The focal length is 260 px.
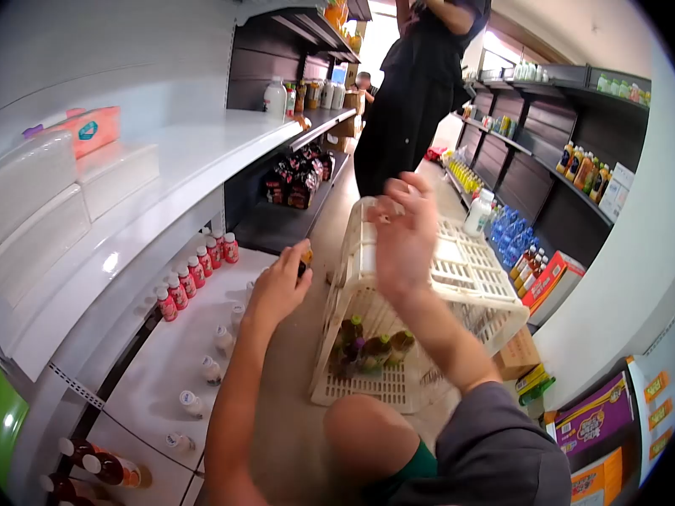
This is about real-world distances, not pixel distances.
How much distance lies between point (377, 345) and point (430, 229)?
640 millimetres

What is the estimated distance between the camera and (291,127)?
0.636 metres

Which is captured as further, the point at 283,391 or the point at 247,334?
the point at 283,391

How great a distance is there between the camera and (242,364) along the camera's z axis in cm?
33.3

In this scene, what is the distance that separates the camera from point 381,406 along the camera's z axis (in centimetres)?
39.7

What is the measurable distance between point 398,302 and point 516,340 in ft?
3.599

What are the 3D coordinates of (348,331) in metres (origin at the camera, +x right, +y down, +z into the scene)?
(0.038, 0.261, 0.842)

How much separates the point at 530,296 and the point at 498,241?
1.891ft

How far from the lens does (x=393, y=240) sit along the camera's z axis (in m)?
0.292

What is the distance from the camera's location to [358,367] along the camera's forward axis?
793 mm

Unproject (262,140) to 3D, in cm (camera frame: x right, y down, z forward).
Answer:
(-15.8, -24.3, 50.4)

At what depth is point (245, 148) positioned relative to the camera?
1.438ft

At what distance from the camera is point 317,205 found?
1447 mm

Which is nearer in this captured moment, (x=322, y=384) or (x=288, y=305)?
(x=288, y=305)

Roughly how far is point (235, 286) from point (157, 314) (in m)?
0.382

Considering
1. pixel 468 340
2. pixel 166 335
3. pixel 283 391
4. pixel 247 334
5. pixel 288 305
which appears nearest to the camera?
pixel 468 340

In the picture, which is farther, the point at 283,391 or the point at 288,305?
the point at 283,391

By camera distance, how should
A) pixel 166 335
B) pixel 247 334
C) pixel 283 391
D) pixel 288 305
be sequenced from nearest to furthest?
pixel 247 334, pixel 288 305, pixel 166 335, pixel 283 391

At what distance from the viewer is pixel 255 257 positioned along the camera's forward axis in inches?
40.01

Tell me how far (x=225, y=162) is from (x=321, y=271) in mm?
889

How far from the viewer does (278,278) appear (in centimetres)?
39.5

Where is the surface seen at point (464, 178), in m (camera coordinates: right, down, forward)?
(1.316, -0.752, 2.374)

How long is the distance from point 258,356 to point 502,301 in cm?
45.0
